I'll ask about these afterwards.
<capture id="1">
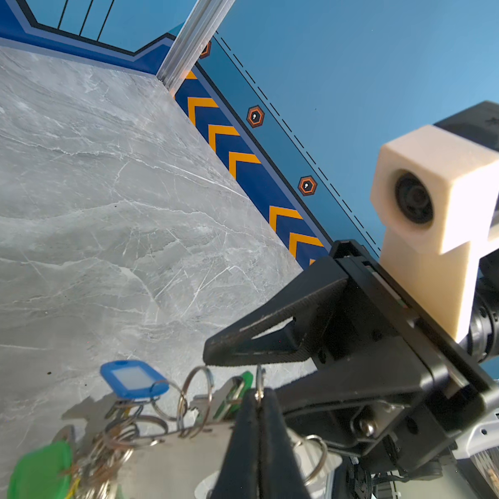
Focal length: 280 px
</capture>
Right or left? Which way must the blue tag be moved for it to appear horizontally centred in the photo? right
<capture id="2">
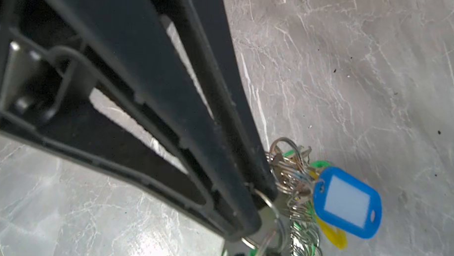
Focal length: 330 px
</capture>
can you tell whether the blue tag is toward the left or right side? right
